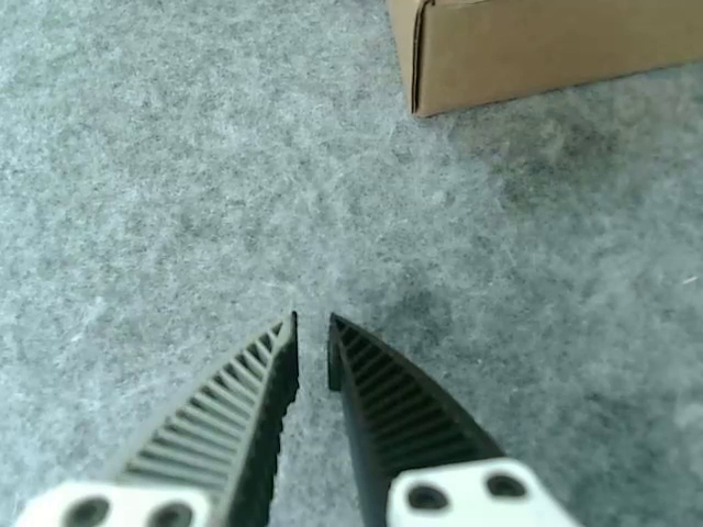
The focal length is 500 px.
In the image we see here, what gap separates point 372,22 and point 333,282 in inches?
3.70

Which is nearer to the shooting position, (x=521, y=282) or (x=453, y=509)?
(x=453, y=509)

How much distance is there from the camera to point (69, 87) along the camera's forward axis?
0.598 feet

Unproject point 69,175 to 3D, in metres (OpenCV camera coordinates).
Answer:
(-0.096, -0.030, 0.175)

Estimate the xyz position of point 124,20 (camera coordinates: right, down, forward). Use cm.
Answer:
(-8.1, -9.0, 18.6)

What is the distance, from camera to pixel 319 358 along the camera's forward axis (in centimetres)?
15.6

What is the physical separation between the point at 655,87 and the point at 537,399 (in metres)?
0.110

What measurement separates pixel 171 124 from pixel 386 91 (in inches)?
2.99

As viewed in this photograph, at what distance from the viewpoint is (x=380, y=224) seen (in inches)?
6.44

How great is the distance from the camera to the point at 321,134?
17.1cm

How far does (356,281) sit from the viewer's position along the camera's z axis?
0.160 meters

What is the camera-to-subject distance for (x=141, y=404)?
0.158m

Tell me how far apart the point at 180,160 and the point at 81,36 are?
0.065m

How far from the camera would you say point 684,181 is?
6.20 inches

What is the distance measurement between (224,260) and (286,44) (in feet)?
0.265

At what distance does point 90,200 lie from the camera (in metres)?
0.173

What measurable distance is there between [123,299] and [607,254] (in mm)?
156

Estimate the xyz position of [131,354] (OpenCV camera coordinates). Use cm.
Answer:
(-6.9, 3.0, 16.2)

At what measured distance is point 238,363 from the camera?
10.9cm

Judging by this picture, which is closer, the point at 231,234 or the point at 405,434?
the point at 405,434

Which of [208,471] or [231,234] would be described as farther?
[231,234]
